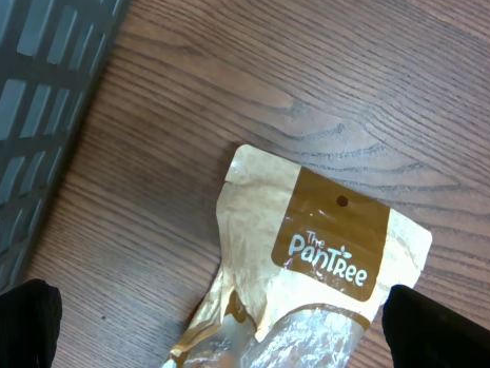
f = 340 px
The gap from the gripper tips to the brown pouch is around 13.1cm.
